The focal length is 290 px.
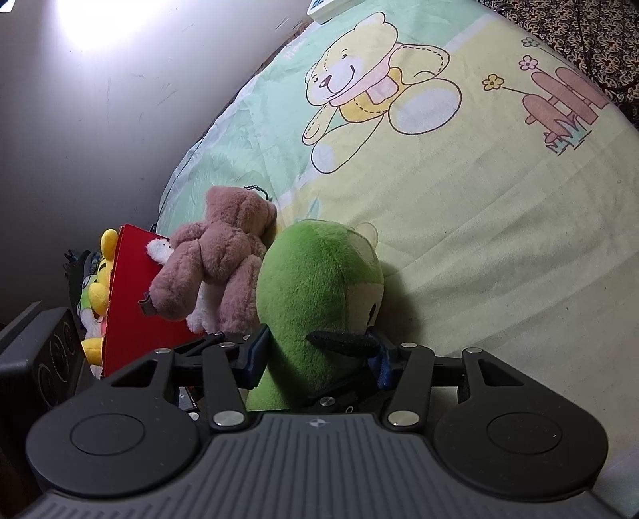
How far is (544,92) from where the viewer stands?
5.43 inches

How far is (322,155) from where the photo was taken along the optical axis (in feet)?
0.944

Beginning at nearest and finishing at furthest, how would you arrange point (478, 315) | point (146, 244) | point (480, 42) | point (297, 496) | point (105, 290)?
point (297, 496) → point (478, 315) → point (480, 42) → point (105, 290) → point (146, 244)

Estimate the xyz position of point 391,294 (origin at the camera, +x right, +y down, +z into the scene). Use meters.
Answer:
(0.048, 0.024, 0.193)

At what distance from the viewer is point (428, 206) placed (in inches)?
7.50

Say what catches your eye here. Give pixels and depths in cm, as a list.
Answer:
- red container (132, 304): 29.0 cm
- green plush (316, 288): 12.7 cm

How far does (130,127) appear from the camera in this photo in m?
0.601

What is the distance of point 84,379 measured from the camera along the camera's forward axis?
0.115 meters

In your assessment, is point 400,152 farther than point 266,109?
No

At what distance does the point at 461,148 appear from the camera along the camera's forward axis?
181 mm

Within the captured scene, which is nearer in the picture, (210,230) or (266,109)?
(210,230)

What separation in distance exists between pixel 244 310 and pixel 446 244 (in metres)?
0.160

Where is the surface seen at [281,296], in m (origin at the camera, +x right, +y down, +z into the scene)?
(-0.017, 0.017, 0.132)

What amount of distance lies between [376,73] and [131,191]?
0.830 metres

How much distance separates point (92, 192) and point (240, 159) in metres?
0.694

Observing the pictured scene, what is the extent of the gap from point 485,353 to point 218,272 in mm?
220

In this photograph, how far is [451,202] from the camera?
179 millimetres

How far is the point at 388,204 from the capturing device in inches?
8.48
